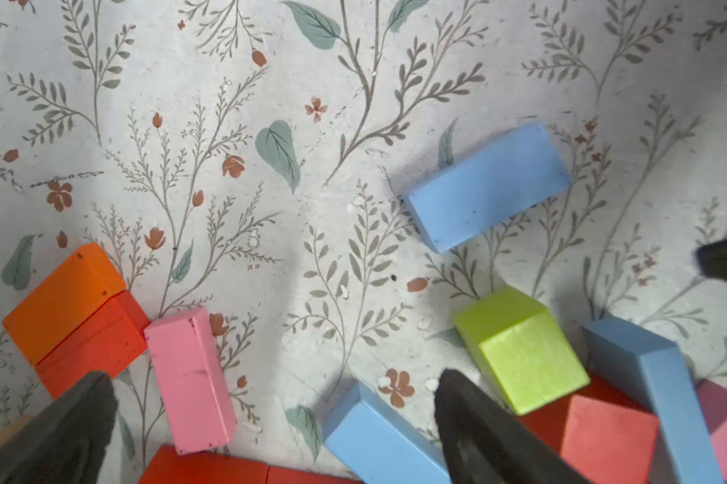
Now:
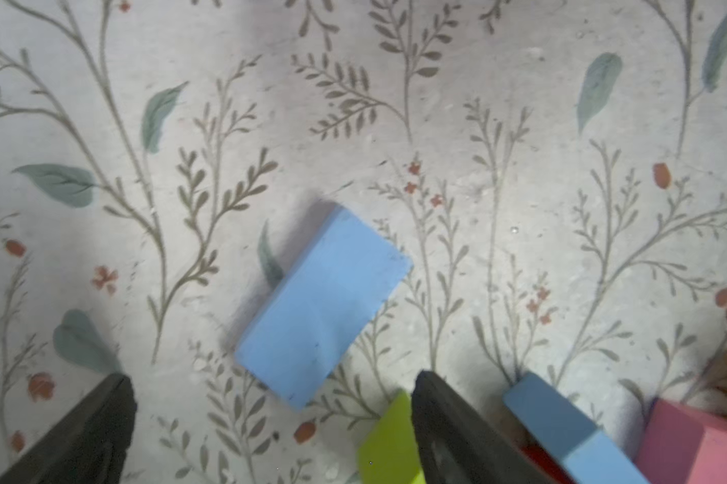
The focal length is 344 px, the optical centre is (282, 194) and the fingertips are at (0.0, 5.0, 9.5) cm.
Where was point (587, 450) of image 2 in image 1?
[659, 359]
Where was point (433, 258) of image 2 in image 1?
[575, 198]
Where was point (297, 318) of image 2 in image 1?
[463, 190]
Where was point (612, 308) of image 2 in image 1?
[700, 296]
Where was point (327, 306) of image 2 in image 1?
[494, 187]
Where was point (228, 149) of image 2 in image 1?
[452, 52]
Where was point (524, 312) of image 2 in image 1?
[628, 270]
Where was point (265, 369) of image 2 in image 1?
[427, 211]
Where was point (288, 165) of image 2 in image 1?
[492, 83]
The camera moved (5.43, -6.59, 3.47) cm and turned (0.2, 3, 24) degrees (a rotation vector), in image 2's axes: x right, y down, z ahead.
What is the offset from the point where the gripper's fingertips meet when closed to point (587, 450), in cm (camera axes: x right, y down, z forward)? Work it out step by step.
In image 1: (659, 359)
Lens distortion: small
Without the rotation = (659, 359) rotated by (-0.2, -3, -24) degrees = (654, 196)
Parallax in y = 196 - 450 = -254 px
Pixels from centre = 196 - 194 = 2 px
Depth = (focal length * move down - pixels from centre * move ahead) / parallax = (344 * (-6.59) - 2 * 3.47) / (-254) = (-2266.96 - 6.94) / (-254) = -2273.9 / (-254) = 9.0 cm
Right of the camera: about 8.1 cm
Down from the camera: about 6.3 cm
Offset = (right, down, depth) - fingertips = (8.1, 6.3, 9.0) - (0.0, 5.0, 9.5) = (8.1, 1.3, -0.5) cm
Between the fingers? no
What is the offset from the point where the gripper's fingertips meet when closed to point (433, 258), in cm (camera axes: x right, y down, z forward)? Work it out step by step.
In image 1: (575, 198)
Lens distortion: small
Without the rotation = (575, 198) rotated by (-0.2, -3, -24) degrees = (523, 88)
Parallax in y = 88 - 258 = -170 px
Pixels from centre = 88 - 194 = -106 px
Depth = (focal length * move down - pixels from centre * move ahead) / parallax = (344 * (-6.59) - (-106) * 3.47) / (-170) = (-2266.96 - (-367.82)) / (-170) = -1899.14 / (-170) = 11.2 cm
Right of the camera = (x - centre x) * depth / focal length = (433 - 282) * 11.2 / 344 = 4.9 cm
Down from the camera = (y - centre y) * depth / focal length = (258 - 194) * 11.2 / 344 = 2.1 cm
Offset = (right, down, depth) - fingertips = (4.9, 2.1, 11.2) - (0.0, 5.0, 9.5) = (4.9, -2.9, 1.7) cm
Between the fingers? no
